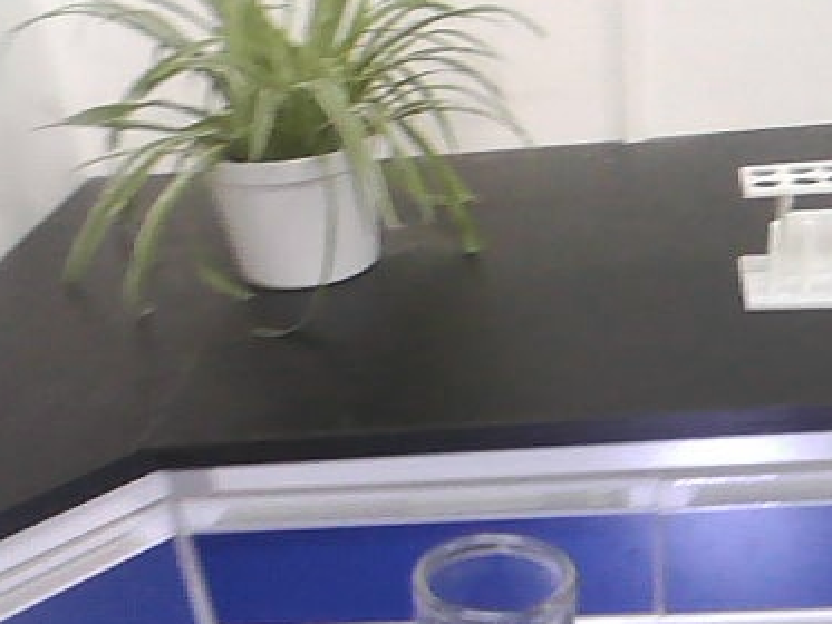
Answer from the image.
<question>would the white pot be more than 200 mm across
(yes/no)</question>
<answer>No.</answer>
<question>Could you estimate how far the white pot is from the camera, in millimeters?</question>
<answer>1009 mm.</answer>
